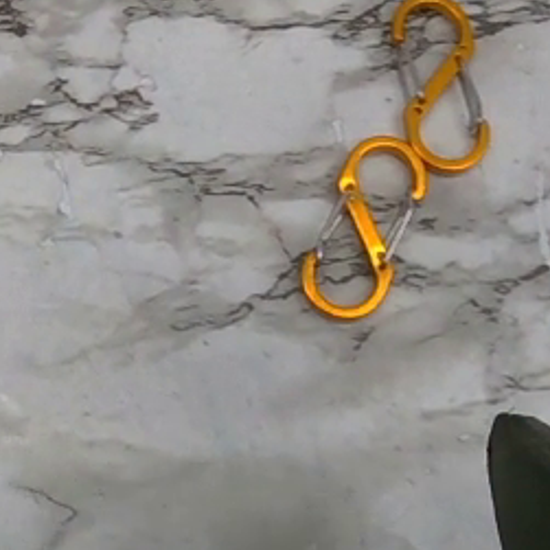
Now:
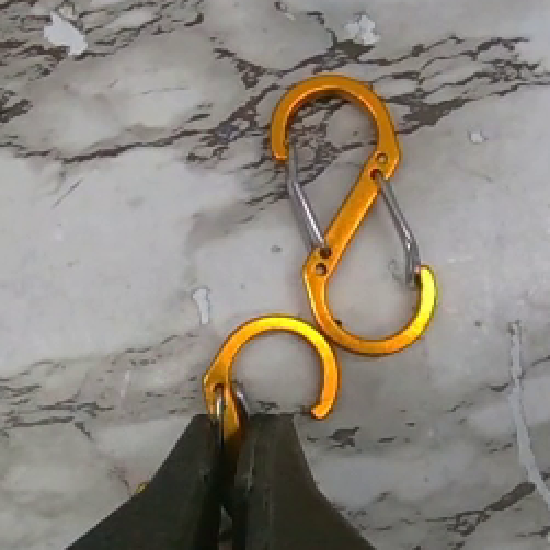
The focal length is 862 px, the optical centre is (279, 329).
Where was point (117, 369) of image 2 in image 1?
[278, 164]
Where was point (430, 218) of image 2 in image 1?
[489, 92]
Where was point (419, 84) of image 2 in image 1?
[485, 9]
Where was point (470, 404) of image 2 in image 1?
[510, 211]
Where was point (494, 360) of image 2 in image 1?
[526, 185]
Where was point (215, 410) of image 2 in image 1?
[345, 197]
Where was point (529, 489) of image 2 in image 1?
[546, 269]
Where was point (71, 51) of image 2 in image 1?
out of view
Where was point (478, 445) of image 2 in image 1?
[514, 238]
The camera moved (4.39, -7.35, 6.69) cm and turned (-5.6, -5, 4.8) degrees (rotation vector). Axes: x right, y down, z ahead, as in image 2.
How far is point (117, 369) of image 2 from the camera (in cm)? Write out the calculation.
In image 1: (278, 164)
Lens distortion: small
Without the rotation = (278, 164) rotated by (5.6, 5, -4.8) degrees = (336, 72)
Parallax in y = 72 - 369 = -297 px
Pixels from centre = 72 - 329 = -257 px
Depth = (focal length × move down - pixels from centre × move ahead) / parallax = (862 × (-7.35) - (-257) × 6.69) / (-297) = (-6335.7 - (-1719.33)) / (-297) = -4616.37 / (-297) = 15.5 cm
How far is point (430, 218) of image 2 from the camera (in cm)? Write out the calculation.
In image 1: (489, 92)
Lens distortion: small
Without the rotation = (489, 92) rotated by (5.6, 5, -4.8) degrees = (554, -30)
Parallax in y = -30 - 218 = -248 px
Pixels from centre = -30 - 329 = -359 px
Depth = (focal length × move down - pixels from centre × move ahead) / parallax = (862 × (-7.35) - (-359) × 6.69) / (-248) = (-6335.7 - (-2401.71)) / (-248) = -3933.99 / (-248) = 15.9 cm
